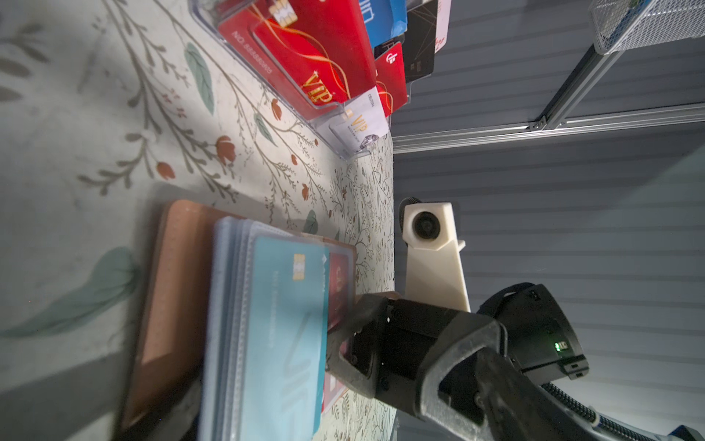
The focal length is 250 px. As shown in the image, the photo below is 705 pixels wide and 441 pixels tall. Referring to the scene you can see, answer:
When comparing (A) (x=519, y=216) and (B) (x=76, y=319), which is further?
(A) (x=519, y=216)

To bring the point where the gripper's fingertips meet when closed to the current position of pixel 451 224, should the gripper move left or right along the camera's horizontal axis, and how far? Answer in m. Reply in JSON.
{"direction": "right", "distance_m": 0.072}

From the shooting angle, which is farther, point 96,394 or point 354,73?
point 354,73

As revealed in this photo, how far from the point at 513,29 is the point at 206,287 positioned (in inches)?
24.71

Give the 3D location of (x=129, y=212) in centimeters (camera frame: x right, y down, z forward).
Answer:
(-6.6, -0.2, 7.3)

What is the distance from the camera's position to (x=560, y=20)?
0.445m

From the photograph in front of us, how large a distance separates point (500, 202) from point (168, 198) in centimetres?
81.7

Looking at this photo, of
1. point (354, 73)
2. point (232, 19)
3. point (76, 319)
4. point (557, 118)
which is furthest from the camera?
point (557, 118)

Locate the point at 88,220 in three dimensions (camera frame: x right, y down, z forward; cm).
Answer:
(-6.9, 0.0, 6.4)

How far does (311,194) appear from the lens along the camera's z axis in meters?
0.196

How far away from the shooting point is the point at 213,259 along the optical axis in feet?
0.297

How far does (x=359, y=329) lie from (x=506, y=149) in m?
0.801

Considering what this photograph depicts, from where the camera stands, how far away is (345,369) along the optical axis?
0.151m

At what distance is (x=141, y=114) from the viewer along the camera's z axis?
77 millimetres

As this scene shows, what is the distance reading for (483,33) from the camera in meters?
0.474

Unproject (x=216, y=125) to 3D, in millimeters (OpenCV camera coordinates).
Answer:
(-58, -38, 105)

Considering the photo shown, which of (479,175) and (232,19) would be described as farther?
(479,175)

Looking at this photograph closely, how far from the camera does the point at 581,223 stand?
0.666 metres

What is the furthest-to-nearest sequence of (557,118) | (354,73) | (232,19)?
(557,118), (354,73), (232,19)

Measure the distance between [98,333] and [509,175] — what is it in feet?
2.870

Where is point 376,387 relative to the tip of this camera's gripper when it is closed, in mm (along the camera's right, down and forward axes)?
(18, 63, 86)

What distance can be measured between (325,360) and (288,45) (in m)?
0.153

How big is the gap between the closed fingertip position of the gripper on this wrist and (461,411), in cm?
8.8

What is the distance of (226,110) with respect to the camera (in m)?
0.111

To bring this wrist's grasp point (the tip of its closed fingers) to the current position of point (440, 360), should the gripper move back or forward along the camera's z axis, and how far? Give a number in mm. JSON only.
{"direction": "forward", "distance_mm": 25}

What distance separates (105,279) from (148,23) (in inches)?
2.97

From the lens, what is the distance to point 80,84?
0.208 feet
